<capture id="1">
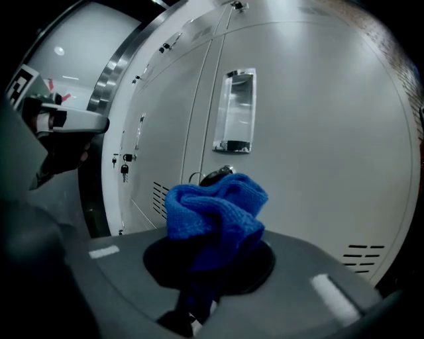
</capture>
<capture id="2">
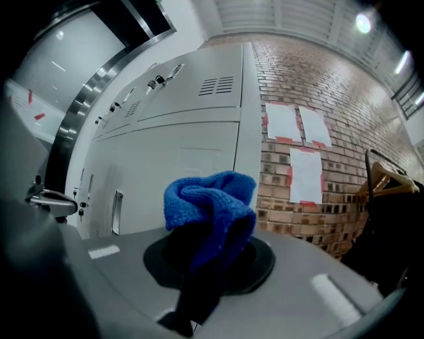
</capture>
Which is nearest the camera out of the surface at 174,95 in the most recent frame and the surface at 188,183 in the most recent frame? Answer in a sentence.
Looking at the surface at 174,95 in the most recent frame and the surface at 188,183 in the most recent frame, the camera sits closer to the surface at 188,183 in the most recent frame.
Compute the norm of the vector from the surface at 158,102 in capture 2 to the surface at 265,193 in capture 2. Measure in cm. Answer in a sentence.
The 3D distance between the surface at 158,102 in capture 2 and the surface at 265,193 in capture 2 comes to 57.5 cm.
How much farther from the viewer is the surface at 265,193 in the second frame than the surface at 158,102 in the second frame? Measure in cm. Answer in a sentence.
Behind the surface at 158,102 in the second frame, at a greater camera distance, sits the surface at 265,193 in the second frame, by 26.7 cm.
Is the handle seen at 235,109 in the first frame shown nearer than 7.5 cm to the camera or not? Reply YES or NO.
NO
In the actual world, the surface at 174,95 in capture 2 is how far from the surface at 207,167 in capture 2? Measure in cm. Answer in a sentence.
Between the surface at 174,95 in capture 2 and the surface at 207,167 in capture 2, the distance is 20.6 cm.
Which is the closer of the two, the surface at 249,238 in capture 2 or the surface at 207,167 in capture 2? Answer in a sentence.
In the depth comparison of the surface at 249,238 in capture 2 and the surface at 207,167 in capture 2, the closer one is the surface at 249,238 in capture 2.
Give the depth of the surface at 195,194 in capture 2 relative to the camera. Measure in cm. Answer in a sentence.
Seen from the camera, the surface at 195,194 in capture 2 lies at a depth of 7.2 cm.
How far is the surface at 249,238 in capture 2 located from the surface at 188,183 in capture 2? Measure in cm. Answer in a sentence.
The straight-line distance between the surface at 249,238 in capture 2 and the surface at 188,183 in capture 2 is 6.6 cm.
